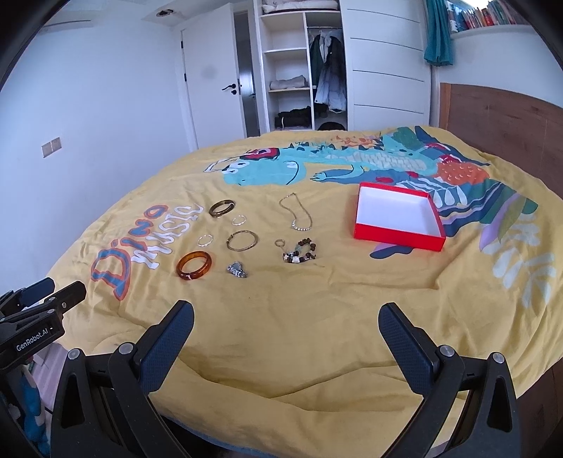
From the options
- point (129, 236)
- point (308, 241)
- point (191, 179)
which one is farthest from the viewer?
point (191, 179)

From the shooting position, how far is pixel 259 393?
220 mm

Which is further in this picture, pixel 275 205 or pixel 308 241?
pixel 275 205

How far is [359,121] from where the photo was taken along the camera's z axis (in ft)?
4.908

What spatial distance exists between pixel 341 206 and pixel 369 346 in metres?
0.372

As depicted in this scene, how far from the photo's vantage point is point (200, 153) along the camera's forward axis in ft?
4.043

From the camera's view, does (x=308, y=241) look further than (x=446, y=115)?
No

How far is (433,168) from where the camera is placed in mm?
715

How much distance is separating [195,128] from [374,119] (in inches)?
77.87

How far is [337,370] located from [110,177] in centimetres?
200.0

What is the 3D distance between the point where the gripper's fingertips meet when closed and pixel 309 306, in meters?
0.205

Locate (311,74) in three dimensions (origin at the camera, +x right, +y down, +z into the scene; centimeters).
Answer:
(20.3, -135.3, 138.4)

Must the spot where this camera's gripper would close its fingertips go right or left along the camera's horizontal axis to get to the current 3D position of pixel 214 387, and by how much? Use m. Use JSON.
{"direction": "left", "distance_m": 0.083}

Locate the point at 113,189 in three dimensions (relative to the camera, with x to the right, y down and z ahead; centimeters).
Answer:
(-146.8, -42.8, 136.9)

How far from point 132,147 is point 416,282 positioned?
2231 mm

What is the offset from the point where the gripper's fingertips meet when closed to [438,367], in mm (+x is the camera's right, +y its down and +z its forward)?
(53, 9, -76)

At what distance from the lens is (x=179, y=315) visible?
0.286 ft

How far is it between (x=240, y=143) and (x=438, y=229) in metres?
1.227

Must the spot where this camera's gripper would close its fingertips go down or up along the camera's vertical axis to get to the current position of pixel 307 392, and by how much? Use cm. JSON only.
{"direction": "down", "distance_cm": 14.7}

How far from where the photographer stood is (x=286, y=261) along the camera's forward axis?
0.410 m

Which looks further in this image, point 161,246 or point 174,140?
point 174,140

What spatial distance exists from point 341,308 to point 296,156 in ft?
2.507

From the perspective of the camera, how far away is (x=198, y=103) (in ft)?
6.402

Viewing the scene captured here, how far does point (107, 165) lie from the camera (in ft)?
4.108

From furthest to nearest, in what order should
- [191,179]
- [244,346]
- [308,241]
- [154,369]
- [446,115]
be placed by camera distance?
[446,115] > [191,179] > [308,241] > [244,346] > [154,369]

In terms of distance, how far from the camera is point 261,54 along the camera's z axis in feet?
4.055

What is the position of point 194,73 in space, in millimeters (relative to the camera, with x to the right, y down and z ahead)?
(-1021, -1854, 1716)
